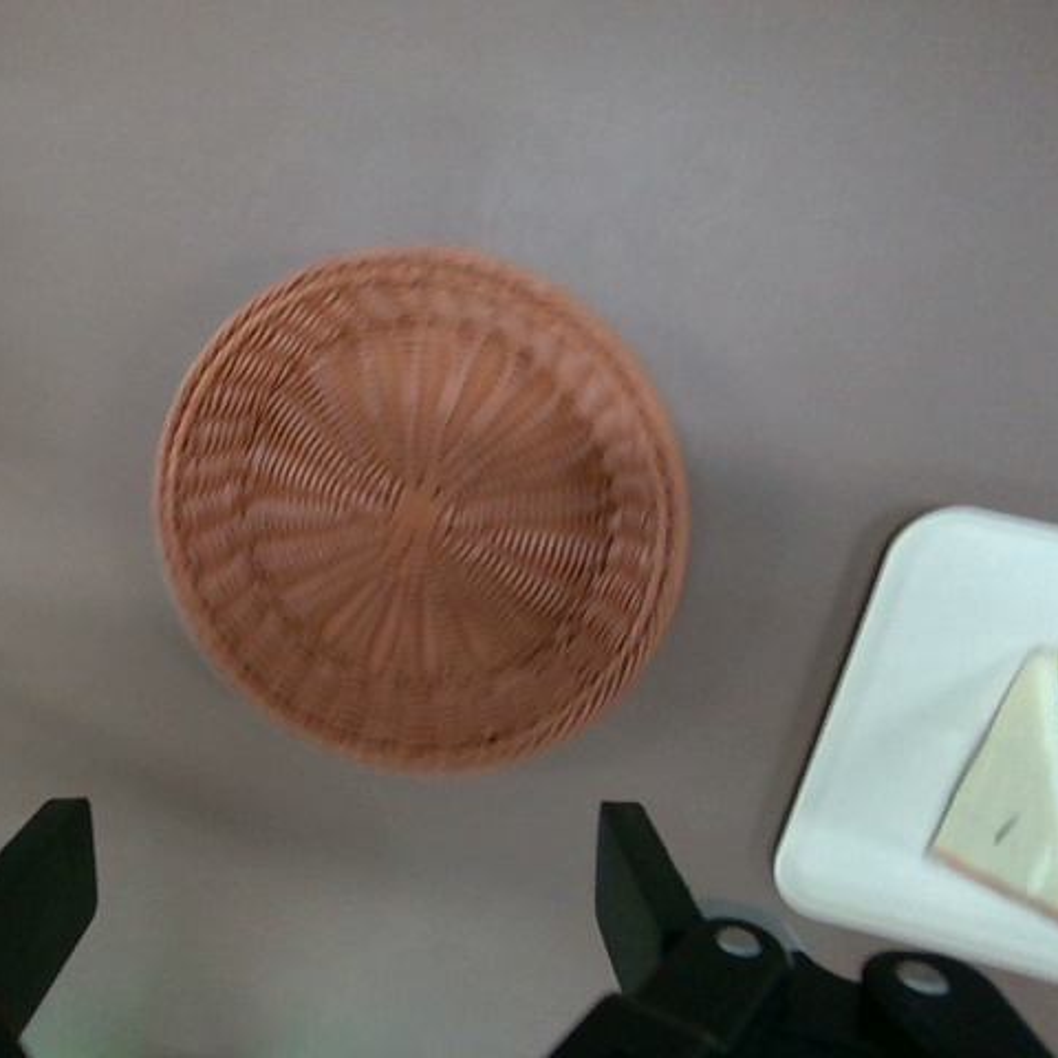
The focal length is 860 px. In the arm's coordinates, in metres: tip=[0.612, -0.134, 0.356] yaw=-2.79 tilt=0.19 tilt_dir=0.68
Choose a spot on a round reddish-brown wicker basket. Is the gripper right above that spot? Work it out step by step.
Round reddish-brown wicker basket: at (422, 508)
Where the gripper would land: (498, 498)
Offset right in the picture ≈ -0.044 m
Offset up in the picture ≈ -0.006 m
Picture right, in the arm's axes = (cos(yaw), sin(yaw)) = (cos(-2.79), sin(-2.79)) = (-0.939, -0.344)
Picture up, in the arm's axes = (-sin(yaw), cos(yaw)) = (0.344, -0.939)
Move = offset right × picture right + offset up × picture up = -0.044 × (-0.939, -0.344) + (-0.006) × (0.344, -0.939) = (0.039, 0.021) m
New position = tip + move = (0.612, -0.134) + (0.039, 0.021) = (0.651, -0.113) m
Length of the move = √(0.039² + 0.021²) = 0.044 m
Lined up (within 0.02 m)? 0.044 ≥ 0.02, so no
